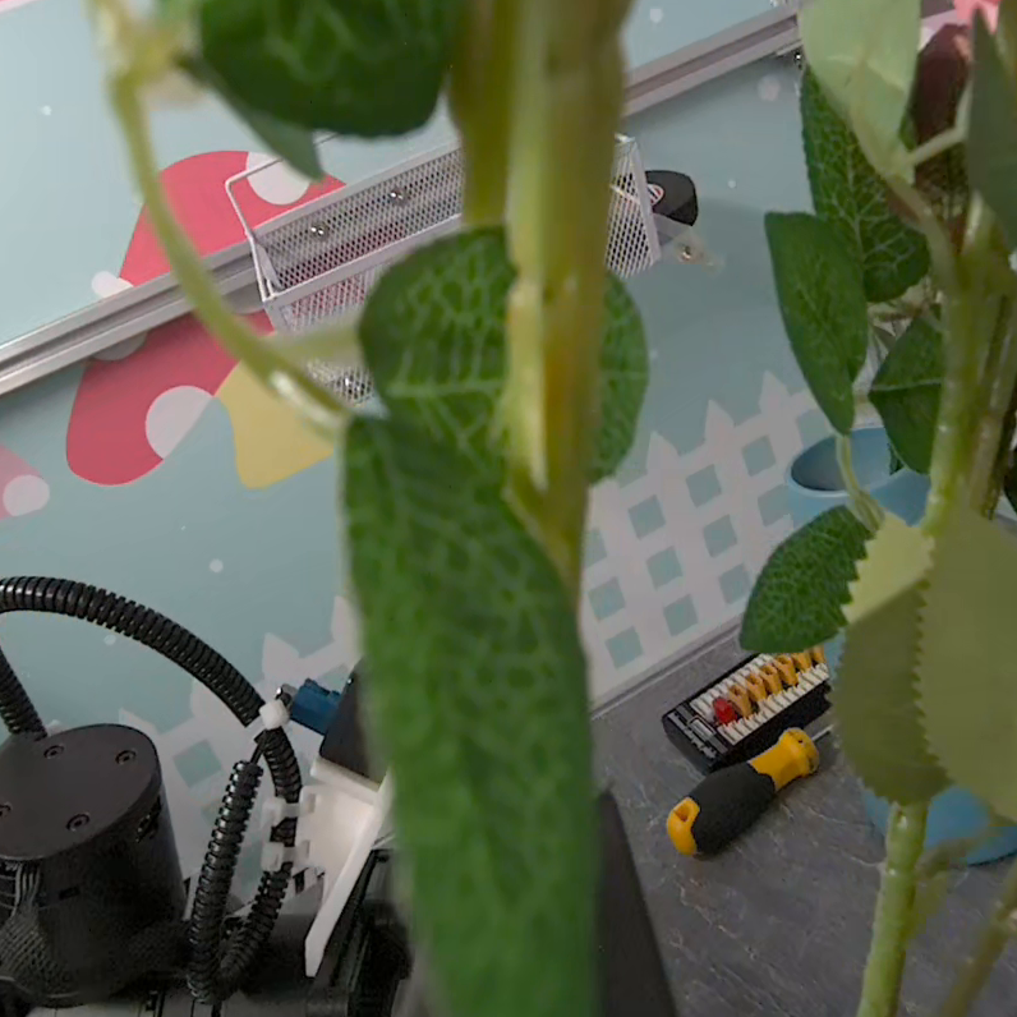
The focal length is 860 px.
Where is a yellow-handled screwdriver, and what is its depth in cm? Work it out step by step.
Position in the image: (730, 797)
Edge pixels: (675, 847), (806, 733)
Span in pixels = √((806 - 675)² + (847 - 733)²) = 174 px
Actual span ≈ 10.8 cm
Depth = focal length · actual span / span in pixels = 860 · 10.8 / 174 = 53.4 cm
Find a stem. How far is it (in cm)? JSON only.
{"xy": [891, 925], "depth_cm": 15.2}
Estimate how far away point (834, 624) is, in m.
0.133
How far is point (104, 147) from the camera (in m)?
0.606
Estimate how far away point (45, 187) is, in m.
0.599
